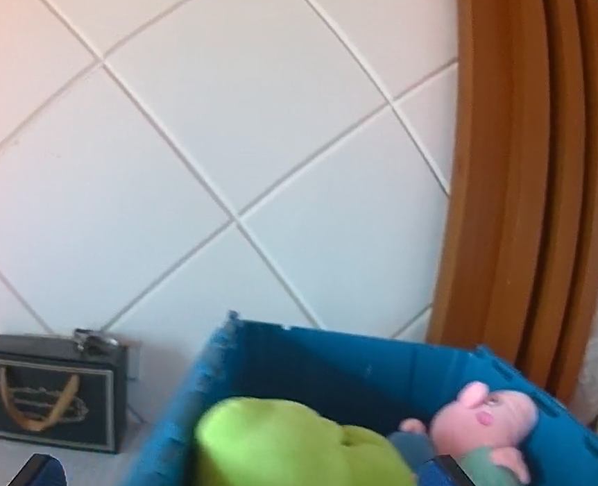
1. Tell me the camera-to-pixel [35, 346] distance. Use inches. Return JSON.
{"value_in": 25.4}
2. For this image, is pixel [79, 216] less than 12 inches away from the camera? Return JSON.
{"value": false}
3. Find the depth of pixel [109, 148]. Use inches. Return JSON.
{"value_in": 28.8}
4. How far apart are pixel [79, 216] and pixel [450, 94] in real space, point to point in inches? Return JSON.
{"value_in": 32.8}
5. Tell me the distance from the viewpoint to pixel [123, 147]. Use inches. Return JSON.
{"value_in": 29.1}
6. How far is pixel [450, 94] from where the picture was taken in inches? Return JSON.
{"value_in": 35.9}
